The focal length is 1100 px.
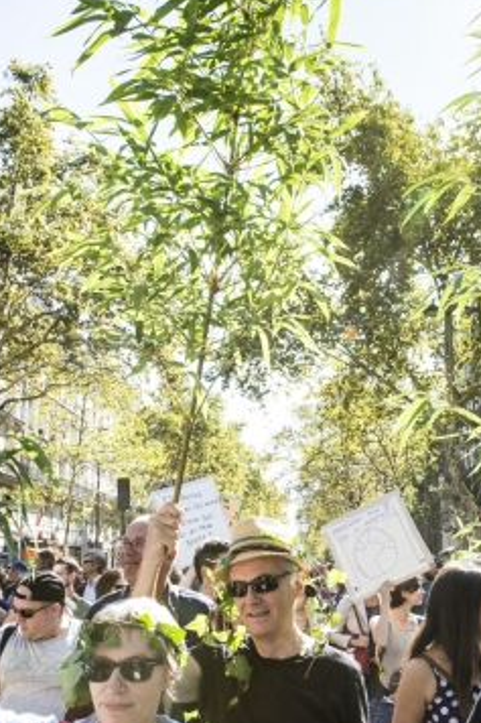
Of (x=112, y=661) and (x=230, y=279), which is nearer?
(x=112, y=661)

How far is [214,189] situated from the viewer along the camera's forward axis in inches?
139

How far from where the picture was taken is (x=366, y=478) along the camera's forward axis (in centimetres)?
5768

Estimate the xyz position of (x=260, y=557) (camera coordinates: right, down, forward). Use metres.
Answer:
(0.07, 0.67, 3.75)

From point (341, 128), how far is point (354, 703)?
1.94 metres

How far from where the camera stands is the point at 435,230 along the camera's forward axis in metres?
26.1

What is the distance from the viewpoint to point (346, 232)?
2720cm

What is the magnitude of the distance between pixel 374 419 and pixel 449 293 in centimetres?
2982

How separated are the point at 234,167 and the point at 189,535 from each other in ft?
25.4

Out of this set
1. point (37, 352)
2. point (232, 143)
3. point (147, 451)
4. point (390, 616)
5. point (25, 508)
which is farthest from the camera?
point (147, 451)

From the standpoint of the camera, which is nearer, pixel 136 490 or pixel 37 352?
pixel 37 352

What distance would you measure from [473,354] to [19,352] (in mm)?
11348

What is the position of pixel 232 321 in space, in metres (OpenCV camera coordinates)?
(-0.03, -0.13, 3.76)

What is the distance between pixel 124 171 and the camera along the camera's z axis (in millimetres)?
3611

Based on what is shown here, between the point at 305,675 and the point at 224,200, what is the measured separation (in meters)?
1.59

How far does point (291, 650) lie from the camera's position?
3706 millimetres

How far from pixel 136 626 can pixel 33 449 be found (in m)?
0.58

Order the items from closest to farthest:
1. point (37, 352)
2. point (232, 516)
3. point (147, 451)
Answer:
point (232, 516), point (37, 352), point (147, 451)

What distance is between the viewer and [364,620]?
9.10m

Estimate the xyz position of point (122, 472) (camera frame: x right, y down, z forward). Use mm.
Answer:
(-5233, 4930, 48941)

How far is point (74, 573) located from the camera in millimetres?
13016

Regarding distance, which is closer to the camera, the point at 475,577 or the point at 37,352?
the point at 475,577

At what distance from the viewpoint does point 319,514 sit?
72.3m
